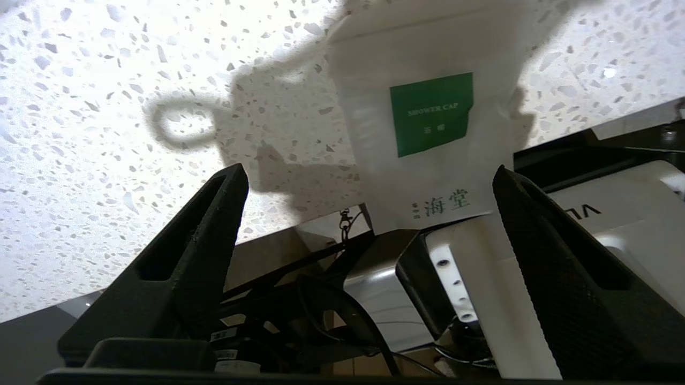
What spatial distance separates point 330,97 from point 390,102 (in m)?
0.025

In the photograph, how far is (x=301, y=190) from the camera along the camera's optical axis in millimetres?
171

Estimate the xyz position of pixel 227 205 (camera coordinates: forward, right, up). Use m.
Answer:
(0.120, -0.040, -0.004)

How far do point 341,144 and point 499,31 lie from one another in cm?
7.4

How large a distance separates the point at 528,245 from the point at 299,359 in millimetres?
365

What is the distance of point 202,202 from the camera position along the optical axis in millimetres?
114

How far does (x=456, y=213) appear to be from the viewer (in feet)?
0.519

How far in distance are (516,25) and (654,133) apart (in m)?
0.259

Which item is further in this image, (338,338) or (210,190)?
(338,338)

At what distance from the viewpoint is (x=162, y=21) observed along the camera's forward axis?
122 mm

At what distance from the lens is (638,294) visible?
81 mm

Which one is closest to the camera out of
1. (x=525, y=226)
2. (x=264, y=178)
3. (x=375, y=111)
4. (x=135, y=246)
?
(x=525, y=226)

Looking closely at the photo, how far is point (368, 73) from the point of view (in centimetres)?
13.5

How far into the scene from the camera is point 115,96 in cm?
13.9

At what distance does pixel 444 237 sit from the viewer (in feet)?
1.015

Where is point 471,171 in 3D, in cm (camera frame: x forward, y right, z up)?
(15.1, 5.6, 0.9)

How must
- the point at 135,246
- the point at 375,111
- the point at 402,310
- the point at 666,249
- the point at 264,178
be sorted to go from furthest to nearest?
1. the point at 402,310
2. the point at 666,249
3. the point at 135,246
4. the point at 264,178
5. the point at 375,111

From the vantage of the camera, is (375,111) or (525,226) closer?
(525,226)

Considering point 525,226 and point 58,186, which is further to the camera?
point 58,186

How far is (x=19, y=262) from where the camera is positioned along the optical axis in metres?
0.202

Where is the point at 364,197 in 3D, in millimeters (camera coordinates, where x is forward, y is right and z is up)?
(159, 10, -3)

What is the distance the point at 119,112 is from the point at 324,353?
34.6 centimetres

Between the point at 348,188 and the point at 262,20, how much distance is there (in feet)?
0.269
